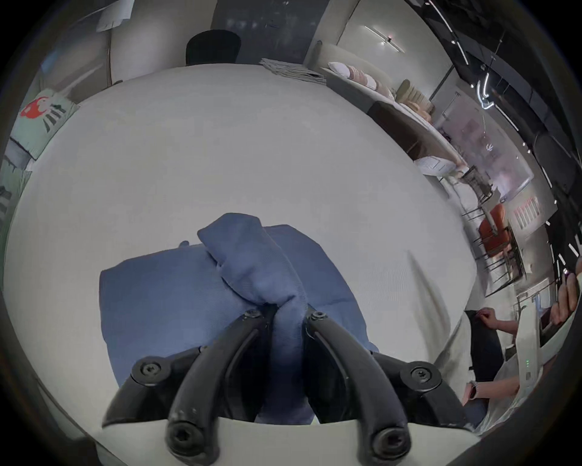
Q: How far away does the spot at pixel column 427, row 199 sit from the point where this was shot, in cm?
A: 37.4 centimetres
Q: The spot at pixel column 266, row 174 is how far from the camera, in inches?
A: 8.9 inches
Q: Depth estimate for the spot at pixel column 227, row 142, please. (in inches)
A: 9.4 inches
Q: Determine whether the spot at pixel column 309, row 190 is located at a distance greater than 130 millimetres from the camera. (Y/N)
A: Y
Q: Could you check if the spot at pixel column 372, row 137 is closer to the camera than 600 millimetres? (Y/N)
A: Y
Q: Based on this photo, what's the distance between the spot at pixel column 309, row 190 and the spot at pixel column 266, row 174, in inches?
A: 2.5 inches
